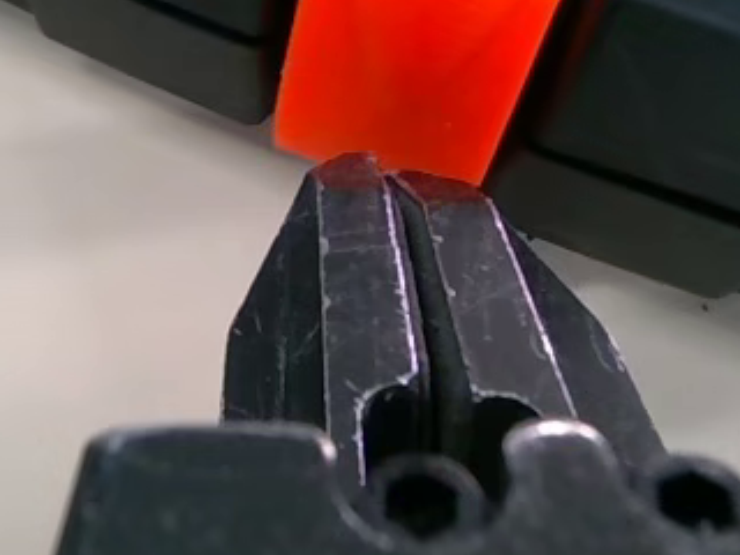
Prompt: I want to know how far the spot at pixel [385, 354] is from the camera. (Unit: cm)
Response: 6.6 cm.

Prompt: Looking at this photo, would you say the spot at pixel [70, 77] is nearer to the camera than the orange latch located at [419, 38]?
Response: No.

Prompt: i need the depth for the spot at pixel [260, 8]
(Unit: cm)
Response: 11.4 cm.

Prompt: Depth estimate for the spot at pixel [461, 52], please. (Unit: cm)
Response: 10.1 cm.

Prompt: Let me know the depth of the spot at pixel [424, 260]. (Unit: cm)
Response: 7.7 cm.

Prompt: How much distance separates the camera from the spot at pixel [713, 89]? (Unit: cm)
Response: 9.8 cm.

